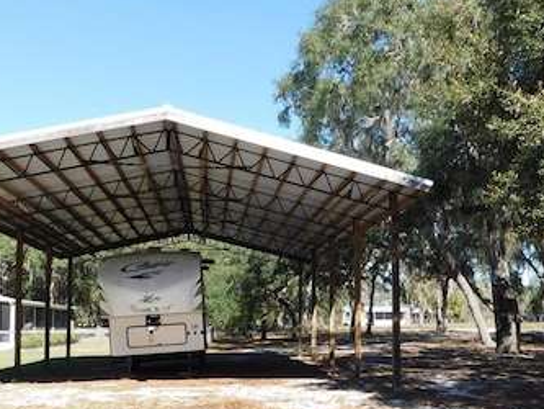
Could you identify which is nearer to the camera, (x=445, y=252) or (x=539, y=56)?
(x=539, y=56)

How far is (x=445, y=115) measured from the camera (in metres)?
18.3

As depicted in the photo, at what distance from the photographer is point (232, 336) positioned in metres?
49.8

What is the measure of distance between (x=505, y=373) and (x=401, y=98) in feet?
38.7

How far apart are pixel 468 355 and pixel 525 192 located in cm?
1475

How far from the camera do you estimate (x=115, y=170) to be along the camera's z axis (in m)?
17.1

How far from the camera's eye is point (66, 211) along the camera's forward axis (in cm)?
2039

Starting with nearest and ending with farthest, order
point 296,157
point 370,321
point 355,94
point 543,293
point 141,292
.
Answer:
point 296,157 < point 141,292 < point 355,94 < point 543,293 < point 370,321

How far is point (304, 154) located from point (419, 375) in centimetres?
765

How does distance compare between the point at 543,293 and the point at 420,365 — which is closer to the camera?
the point at 420,365

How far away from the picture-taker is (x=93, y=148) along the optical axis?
14980 millimetres

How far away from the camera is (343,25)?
26.3 meters

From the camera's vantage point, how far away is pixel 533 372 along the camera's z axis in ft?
61.0

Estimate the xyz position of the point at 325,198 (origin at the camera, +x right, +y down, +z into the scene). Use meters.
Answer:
(1.44, -0.14, 18.17)

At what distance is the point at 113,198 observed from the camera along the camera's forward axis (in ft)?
66.0

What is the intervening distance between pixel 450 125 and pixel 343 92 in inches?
254

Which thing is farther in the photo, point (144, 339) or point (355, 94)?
point (355, 94)

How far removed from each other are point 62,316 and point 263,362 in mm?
40524

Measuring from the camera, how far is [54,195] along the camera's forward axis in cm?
1817

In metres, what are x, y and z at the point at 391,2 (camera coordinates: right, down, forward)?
(4.36, -7.26, 25.34)

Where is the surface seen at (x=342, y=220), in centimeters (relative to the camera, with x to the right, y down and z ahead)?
(206, 46, 1995)

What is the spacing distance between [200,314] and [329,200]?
4554 mm

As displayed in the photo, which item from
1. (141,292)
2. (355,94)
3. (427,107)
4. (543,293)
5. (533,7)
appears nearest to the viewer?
(533,7)
